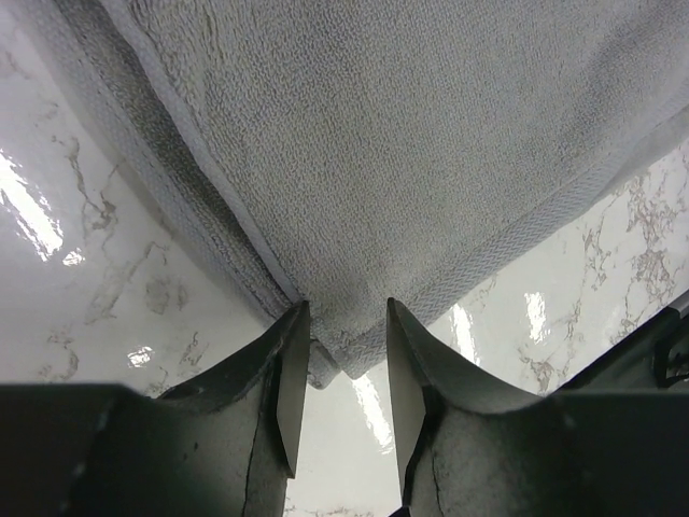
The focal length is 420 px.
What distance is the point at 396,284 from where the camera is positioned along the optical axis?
16.2 cm

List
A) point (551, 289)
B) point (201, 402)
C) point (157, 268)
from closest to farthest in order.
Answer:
point (201, 402), point (157, 268), point (551, 289)

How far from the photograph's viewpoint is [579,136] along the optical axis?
0.175 metres

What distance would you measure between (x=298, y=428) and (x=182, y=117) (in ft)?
0.300

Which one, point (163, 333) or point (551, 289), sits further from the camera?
point (551, 289)

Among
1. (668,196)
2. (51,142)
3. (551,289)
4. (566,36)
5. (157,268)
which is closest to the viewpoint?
(51,142)

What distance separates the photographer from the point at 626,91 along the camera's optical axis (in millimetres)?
178

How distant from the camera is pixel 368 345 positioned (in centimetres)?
16.2

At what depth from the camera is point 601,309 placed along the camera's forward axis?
0.250 metres

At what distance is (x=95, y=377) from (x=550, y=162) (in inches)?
7.30

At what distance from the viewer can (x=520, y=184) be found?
17.3cm

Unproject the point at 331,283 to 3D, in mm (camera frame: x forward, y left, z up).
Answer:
(149, 7, -8)

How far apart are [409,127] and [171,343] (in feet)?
0.351

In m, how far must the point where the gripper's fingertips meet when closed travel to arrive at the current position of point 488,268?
0.068

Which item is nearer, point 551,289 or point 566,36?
point 566,36

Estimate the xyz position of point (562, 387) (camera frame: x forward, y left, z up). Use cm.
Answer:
(25.9, -13.1, -7.9)

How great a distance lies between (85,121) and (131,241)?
34 mm

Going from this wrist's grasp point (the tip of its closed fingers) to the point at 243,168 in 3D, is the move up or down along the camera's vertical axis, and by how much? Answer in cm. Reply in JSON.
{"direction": "up", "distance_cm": 4.5}

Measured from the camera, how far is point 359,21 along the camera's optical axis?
0.124m

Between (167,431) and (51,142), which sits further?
(51,142)

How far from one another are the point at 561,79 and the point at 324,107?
10.2 cm

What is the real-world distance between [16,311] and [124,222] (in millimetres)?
37

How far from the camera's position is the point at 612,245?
0.233 m

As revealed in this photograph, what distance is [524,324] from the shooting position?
22.0 cm

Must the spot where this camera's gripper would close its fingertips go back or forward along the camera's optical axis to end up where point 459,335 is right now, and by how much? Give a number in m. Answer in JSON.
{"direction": "forward", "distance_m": 0.050}

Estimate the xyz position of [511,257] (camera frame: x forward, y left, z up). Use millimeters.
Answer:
(181, -70, 1)

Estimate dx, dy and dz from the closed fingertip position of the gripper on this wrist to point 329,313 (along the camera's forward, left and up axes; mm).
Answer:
(3, 6, -1)
